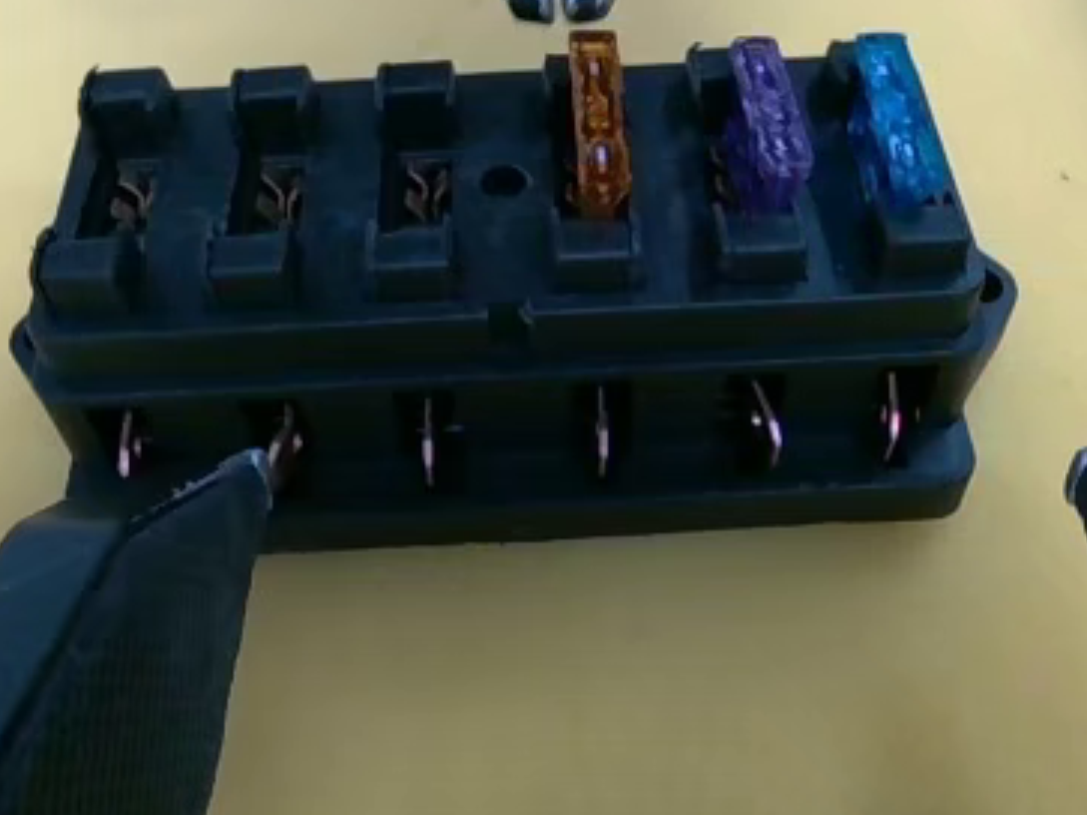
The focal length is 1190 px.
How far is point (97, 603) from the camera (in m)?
0.069
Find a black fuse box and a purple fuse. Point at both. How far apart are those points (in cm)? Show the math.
Black fuse box: pixel (357, 265), depth ≈ 11.5 cm
Purple fuse: pixel (762, 142), depth ≈ 11.0 cm
Offset across the image ≈ 4.0 cm
Depth offset = 11.5 − 11.0 = 0.5 cm
Total distance = √(offset across the image² + depth offset²) = √(4.0² + 0.5²) = 4.0 cm
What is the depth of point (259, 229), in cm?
12.1
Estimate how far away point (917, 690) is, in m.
0.113
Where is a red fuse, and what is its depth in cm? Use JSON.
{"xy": [603, 166], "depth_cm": 11.1}
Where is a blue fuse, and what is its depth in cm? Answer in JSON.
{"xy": [896, 142], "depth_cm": 11.1}
